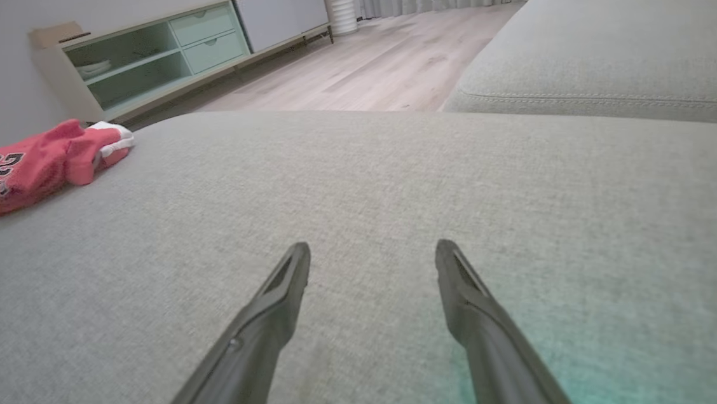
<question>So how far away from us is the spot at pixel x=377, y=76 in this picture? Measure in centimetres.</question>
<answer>176.4</answer>
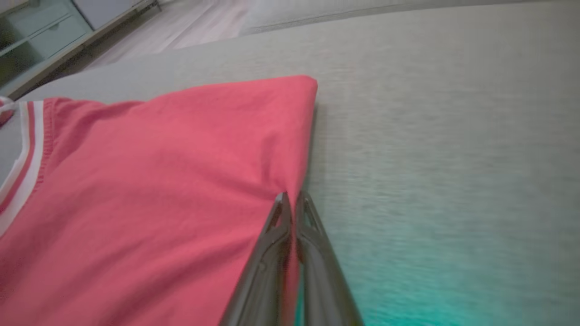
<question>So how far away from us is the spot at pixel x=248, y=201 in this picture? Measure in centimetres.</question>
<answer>10.7</answer>
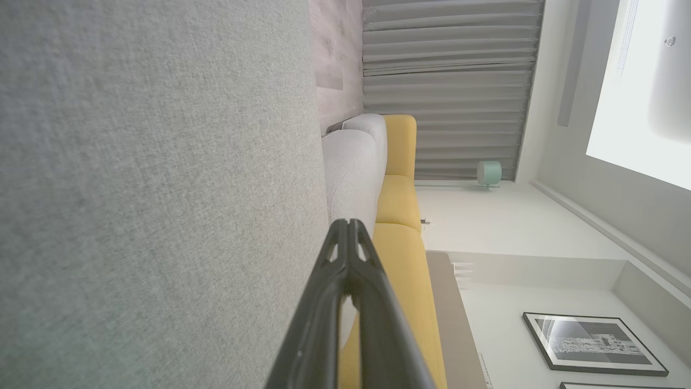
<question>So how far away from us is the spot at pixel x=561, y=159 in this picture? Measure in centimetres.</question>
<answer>299.4</answer>
